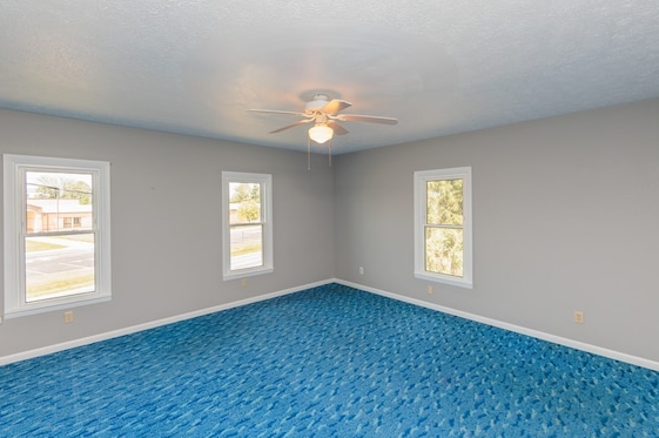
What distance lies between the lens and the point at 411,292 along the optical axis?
537 centimetres

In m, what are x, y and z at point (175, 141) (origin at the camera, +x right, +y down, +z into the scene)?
(-2.05, -1.03, 4.50)

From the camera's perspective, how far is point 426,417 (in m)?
2.57

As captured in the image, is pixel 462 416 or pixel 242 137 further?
pixel 242 137

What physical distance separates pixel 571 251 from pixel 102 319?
5333 millimetres

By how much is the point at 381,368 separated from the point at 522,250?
227 cm

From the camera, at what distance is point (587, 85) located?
9.28 ft

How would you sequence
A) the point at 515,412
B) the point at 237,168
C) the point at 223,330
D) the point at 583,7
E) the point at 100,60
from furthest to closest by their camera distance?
1. the point at 237,168
2. the point at 223,330
3. the point at 515,412
4. the point at 100,60
5. the point at 583,7

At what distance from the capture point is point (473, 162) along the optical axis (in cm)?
455

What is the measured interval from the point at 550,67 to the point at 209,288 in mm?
4587

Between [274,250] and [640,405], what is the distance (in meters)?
4.51

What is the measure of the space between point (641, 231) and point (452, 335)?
6.94 feet

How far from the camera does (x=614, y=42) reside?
208 centimetres

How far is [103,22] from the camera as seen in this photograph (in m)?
1.75

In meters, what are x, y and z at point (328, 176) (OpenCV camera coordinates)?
(-0.03, -0.80, 6.43)

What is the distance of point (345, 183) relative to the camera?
6.28 meters

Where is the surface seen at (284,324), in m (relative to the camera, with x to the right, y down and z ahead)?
(-0.58, 1.36, 4.45)

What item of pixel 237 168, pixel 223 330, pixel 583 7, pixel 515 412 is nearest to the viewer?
pixel 583 7

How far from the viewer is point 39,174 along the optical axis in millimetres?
3580

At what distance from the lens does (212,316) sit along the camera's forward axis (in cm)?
476

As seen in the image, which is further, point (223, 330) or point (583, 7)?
point (223, 330)

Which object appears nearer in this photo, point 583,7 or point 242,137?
point 583,7

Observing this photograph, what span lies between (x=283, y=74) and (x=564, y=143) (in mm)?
3177
